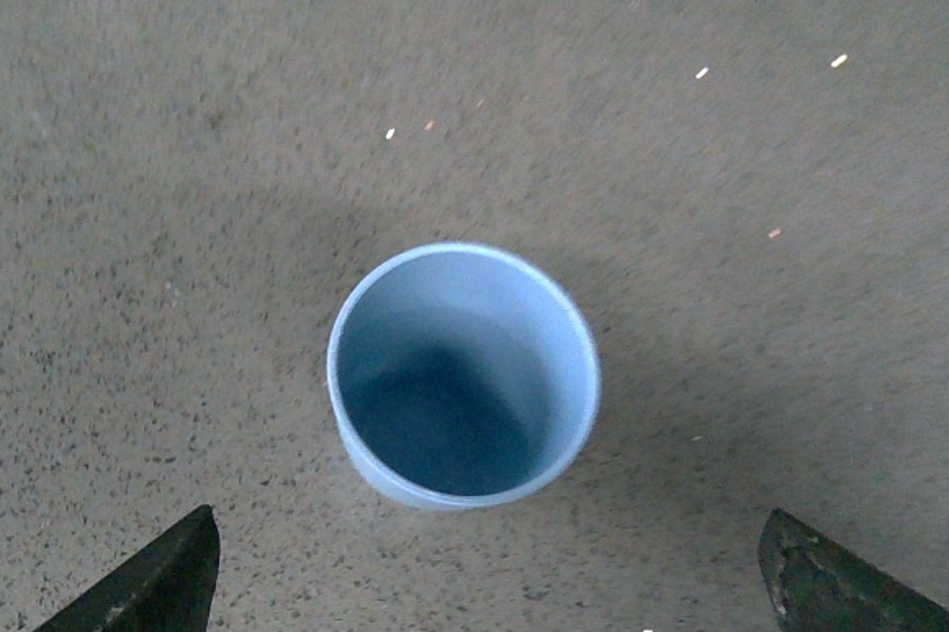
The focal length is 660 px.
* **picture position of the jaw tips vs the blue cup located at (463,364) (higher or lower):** lower
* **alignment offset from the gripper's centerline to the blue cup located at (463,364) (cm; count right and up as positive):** [0.7, -5.0]
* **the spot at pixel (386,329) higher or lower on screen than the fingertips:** higher
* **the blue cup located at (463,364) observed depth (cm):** 25.9
